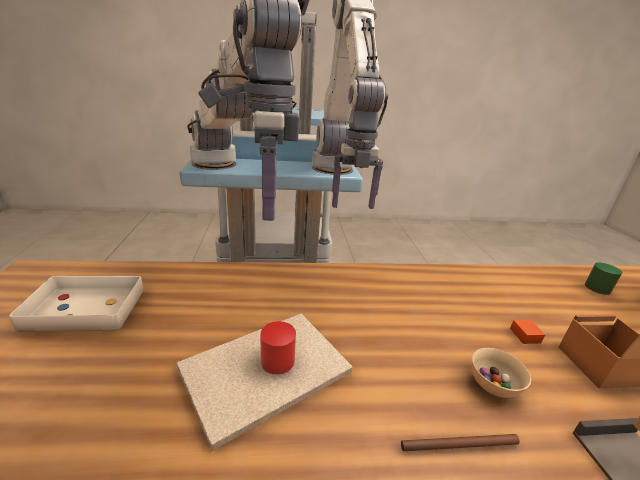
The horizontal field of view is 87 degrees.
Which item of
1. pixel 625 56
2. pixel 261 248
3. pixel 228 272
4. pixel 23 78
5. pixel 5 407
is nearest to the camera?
pixel 5 407

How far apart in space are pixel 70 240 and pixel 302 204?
227.1 cm

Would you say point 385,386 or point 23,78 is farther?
point 23,78

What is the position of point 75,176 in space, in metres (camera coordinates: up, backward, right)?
(0.556, -2.943, -2.140)

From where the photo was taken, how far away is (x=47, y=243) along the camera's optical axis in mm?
2528

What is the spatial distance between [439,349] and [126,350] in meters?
0.70

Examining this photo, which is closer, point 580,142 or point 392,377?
point 392,377

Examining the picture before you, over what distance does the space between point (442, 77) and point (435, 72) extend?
0.08 metres

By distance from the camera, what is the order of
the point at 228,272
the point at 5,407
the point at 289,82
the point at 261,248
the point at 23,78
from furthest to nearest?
the point at 23,78, the point at 261,248, the point at 228,272, the point at 5,407, the point at 289,82

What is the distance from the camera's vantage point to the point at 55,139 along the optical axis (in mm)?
2792

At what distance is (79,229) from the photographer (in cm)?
276.0

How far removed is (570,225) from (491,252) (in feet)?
4.70

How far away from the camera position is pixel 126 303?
31.45 inches

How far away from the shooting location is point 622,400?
2.283ft

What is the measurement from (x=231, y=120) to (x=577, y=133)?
370.4 cm

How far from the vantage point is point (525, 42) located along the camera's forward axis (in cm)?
281.3

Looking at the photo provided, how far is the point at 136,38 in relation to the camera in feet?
8.30

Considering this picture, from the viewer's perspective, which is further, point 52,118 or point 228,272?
point 52,118

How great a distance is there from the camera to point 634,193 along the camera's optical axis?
3.42 m

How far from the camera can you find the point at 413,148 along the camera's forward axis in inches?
123.32

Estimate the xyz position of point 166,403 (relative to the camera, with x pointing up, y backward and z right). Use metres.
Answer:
(-0.300, -0.617, -0.282)

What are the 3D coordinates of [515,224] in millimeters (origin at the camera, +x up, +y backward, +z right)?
(163, -3544, 2060)

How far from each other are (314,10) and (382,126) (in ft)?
3.44
